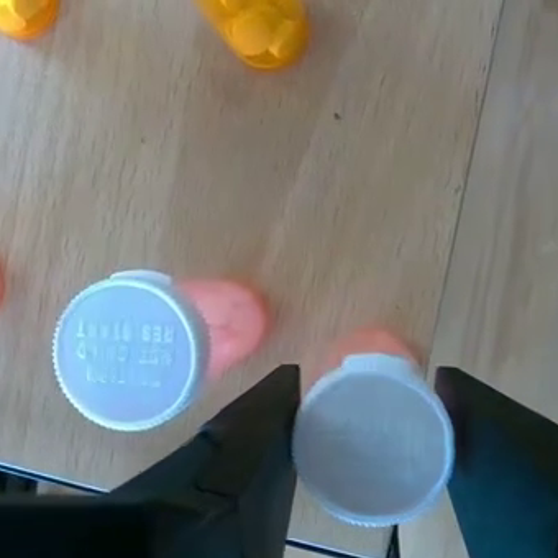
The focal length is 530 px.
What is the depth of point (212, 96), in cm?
14.8
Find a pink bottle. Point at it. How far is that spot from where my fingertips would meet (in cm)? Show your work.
Where the fingertips would meet: at (377, 393), depth ≈ 11.0 cm
Pink bottle: at (370, 430), depth ≈ 8.8 cm
Ahead = object depth − fingertip depth = 8.8 − 11.0 = -2.2 cm
Right of the fingertips ≈ -0.3 cm
Down from the fingertips ≈ 0.2 cm
Distance = √(ahead² + right² + down²) = √((-2.2)² + (-0.3)² + 0.2²) = 2.2 cm
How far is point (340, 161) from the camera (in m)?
0.145
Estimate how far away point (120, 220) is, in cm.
15.3
